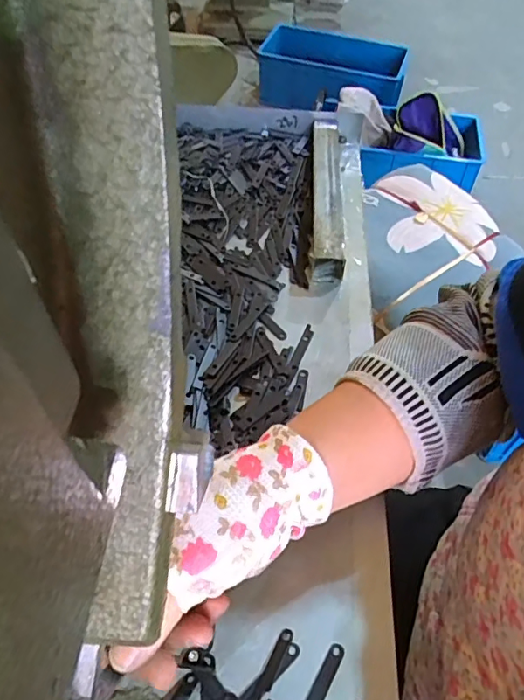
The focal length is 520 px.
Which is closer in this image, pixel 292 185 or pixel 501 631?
pixel 501 631

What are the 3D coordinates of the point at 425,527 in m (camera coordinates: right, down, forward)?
(0.167, 0.180, 0.528)

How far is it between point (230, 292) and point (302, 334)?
8.1 cm

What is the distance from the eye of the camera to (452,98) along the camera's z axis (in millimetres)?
2324

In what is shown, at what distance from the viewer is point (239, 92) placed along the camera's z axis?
2.436 m

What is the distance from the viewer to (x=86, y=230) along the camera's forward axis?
13.3cm

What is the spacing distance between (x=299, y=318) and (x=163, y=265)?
0.341m

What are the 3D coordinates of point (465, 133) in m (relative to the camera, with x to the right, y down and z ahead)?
(0.749, -0.796, 1.887)

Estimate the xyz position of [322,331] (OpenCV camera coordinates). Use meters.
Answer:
(0.054, -0.016, 0.461)

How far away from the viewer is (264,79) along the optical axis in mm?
2212

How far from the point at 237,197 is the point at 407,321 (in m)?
0.285

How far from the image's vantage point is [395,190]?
0.991m

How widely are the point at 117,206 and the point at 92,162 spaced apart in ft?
0.036

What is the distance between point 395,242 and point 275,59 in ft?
5.379

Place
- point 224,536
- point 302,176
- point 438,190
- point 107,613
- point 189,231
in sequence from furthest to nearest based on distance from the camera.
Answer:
point 438,190
point 302,176
point 189,231
point 224,536
point 107,613

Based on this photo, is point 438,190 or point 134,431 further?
point 438,190

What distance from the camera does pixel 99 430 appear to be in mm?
149

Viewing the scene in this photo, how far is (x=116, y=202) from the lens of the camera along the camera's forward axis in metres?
0.129

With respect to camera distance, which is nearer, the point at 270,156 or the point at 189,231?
the point at 189,231

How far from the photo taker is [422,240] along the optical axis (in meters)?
0.900

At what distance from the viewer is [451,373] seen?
31.6 cm

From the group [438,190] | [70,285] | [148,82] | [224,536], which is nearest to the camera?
[148,82]

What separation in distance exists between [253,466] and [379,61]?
7.060ft
